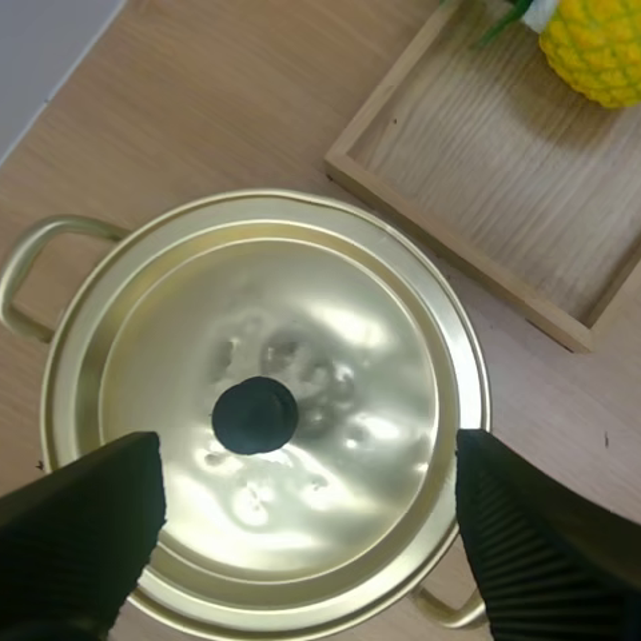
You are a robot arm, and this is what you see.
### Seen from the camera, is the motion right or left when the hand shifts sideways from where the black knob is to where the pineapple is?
Right.

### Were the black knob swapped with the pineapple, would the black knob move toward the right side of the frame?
Yes.

